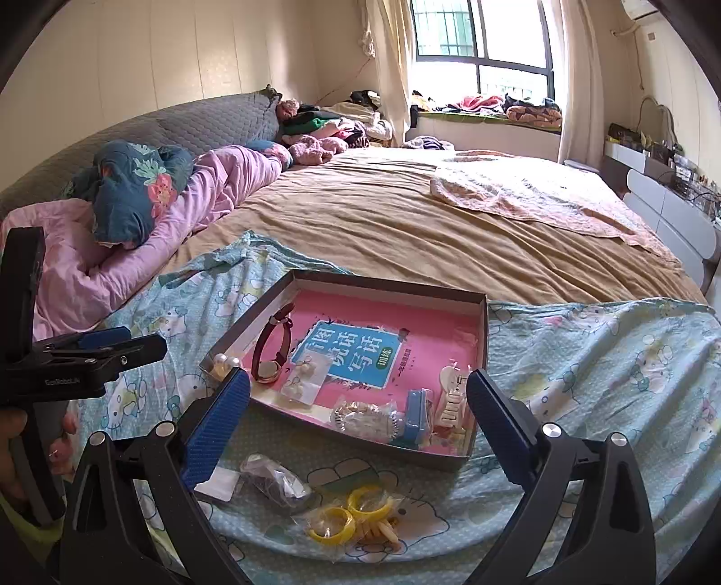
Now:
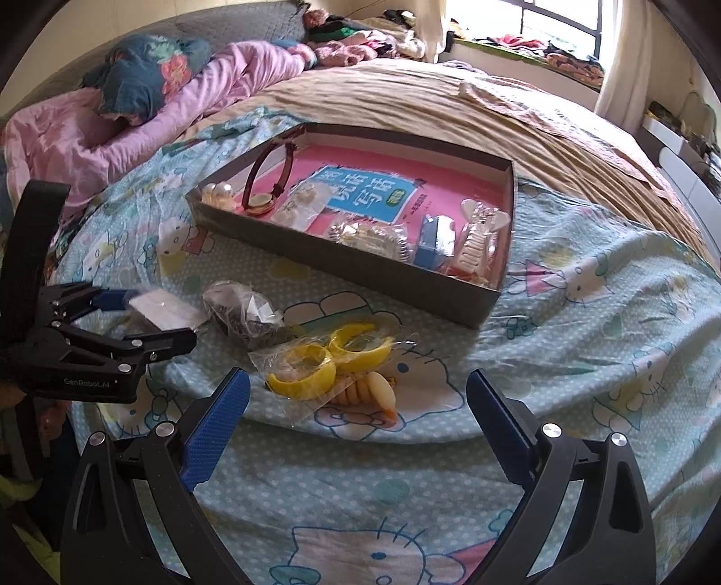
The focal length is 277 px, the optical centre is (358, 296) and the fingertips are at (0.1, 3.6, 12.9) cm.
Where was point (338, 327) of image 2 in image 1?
[352, 491]
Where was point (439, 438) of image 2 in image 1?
[431, 554]
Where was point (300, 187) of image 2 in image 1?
[300, 355]
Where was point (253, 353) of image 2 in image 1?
[294, 516]
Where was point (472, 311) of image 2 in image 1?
[451, 466]
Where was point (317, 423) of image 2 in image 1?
[347, 555]
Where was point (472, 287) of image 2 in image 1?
[448, 457]
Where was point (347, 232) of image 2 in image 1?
[348, 415]
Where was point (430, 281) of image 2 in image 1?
[416, 455]
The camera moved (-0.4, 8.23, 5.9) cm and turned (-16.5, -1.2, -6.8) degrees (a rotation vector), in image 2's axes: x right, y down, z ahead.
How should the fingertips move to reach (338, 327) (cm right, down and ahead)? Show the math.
In image 1: (352, 491)
Lens distortion: too large to triangulate
Depth ≈ 18.4 cm
Right of the camera = (x - centre x) · depth / focal length = (338 - 358) · 18.4 / 277 = -1.3 cm
Down from the camera = (y - centre y) · depth / focal length = (327 - 296) · 18.4 / 277 = 2.1 cm
Offset = (right, down, depth) - fingertips = (-1.3, 2.1, 18.4) - (0.1, 3.6, 12.9) = (-1.4, -1.5, 5.5) cm
Would closing now pinch that exact spot? no
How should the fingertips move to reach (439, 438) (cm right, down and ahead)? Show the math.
In image 1: (431, 554)
Lens distortion: too large to triangulate
Depth ≈ 12.6 cm
Right of the camera ≈ 4.2 cm
Down from the camera ≈ 7.4 cm
Offset = (right, down, depth) - fingertips = (4.2, 7.4, 12.6) - (0.1, 3.6, 12.9) = (4.1, 3.8, -0.3) cm
Would closing now pinch that exact spot? no
